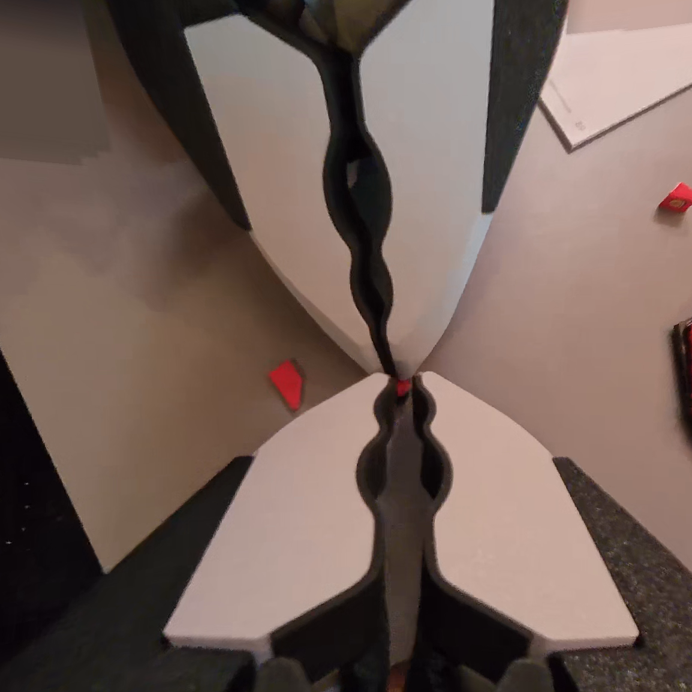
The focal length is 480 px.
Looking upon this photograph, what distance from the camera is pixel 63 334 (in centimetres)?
18.3

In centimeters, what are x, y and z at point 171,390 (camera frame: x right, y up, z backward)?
(-5.7, -1.7, -17.2)

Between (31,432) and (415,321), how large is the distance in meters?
0.18

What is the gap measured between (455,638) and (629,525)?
0.03 metres

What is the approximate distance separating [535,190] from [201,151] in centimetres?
10.8

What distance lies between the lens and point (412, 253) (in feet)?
0.40

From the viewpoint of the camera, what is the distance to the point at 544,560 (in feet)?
0.22

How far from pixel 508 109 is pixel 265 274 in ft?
0.32

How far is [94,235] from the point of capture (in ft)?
0.62

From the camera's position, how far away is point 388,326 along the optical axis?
13.2 cm

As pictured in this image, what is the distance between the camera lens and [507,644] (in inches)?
2.32

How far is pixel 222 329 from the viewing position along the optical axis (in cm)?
17.4

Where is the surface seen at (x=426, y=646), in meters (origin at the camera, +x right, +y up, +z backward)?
(0.025, -0.094, -0.137)

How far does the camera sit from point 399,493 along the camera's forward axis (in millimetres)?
151

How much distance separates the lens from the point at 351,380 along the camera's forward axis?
16.2cm

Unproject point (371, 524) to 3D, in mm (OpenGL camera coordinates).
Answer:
(5, -30, -77)

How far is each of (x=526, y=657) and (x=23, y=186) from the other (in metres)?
0.22
